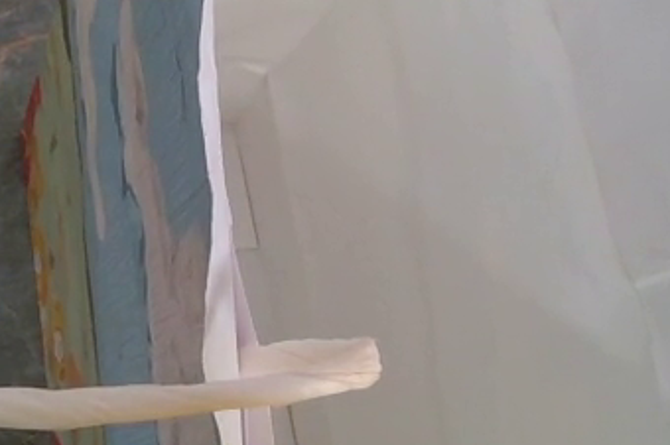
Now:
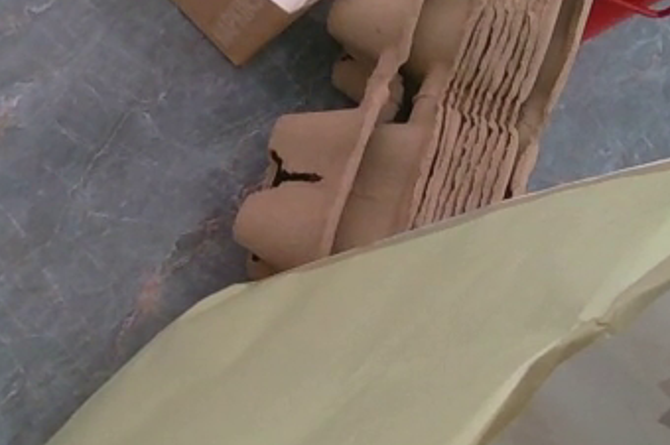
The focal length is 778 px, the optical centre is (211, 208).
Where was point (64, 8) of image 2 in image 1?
out of view
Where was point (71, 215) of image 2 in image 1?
hidden
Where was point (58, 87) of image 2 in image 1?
hidden
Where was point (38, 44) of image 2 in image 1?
out of view
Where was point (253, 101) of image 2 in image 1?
hidden
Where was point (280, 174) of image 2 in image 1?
hidden
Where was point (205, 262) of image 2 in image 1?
hidden
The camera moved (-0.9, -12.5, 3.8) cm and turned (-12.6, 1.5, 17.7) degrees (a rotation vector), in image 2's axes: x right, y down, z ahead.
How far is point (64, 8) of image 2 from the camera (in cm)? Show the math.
Match in image 1: out of view, so can't triangulate
Depth by eye ≈ 36.3 cm
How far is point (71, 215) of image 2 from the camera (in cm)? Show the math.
Match in image 1: hidden, so can't triangulate
Depth by eye ≈ 34.2 cm
